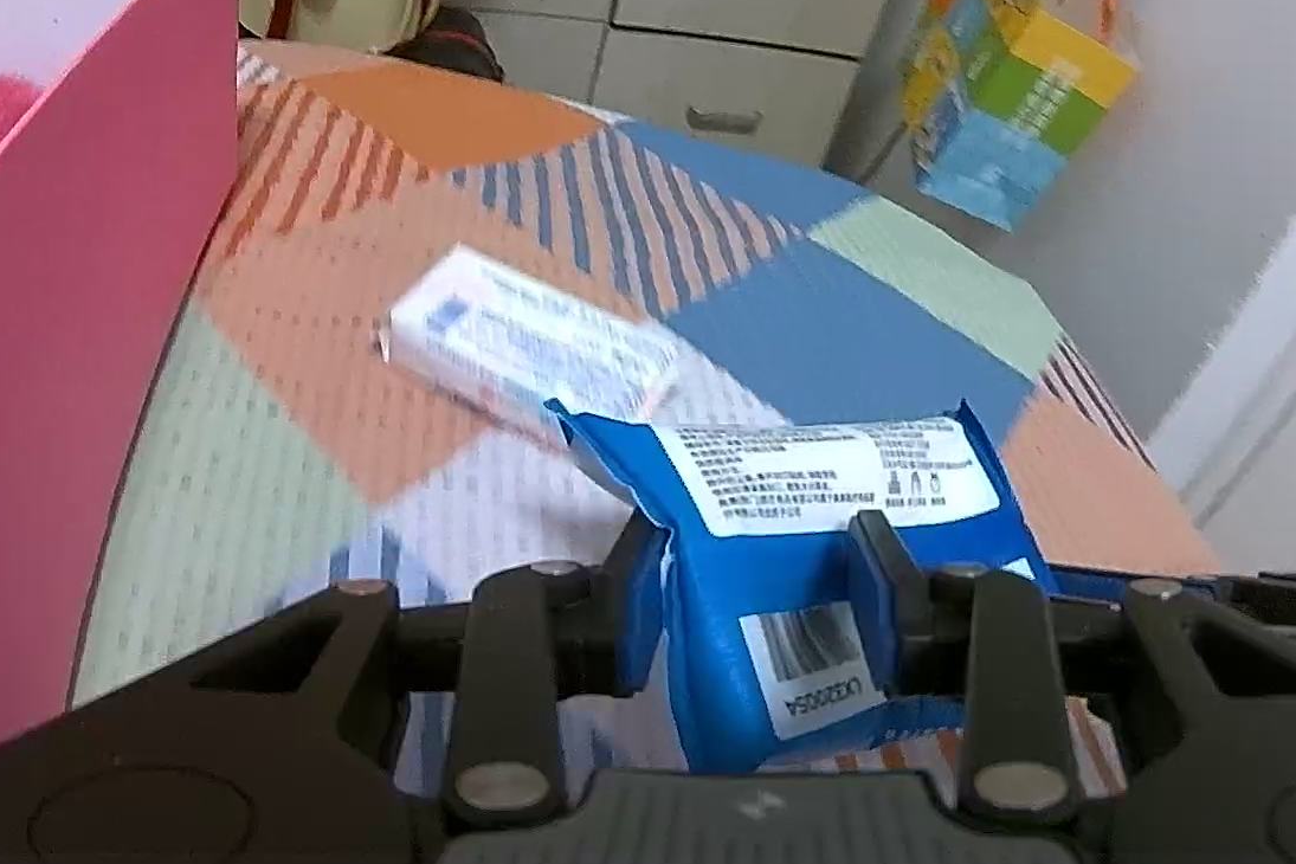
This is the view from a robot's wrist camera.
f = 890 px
Which way across the photo must the small white packet located at [487, 334] be dragged so that it reaches the blue packet located at [769, 670]? Answer right or left.
Answer:
right
For moving the blue packet located at [769, 670] to the small white packet located at [487, 334], state the direction in the image: up or down.
Answer:
up
Benchmarked against the blue packet located at [769, 670], is the small white packet located at [487, 334] farther or closer from the viewer's standpoint?
Answer:
farther
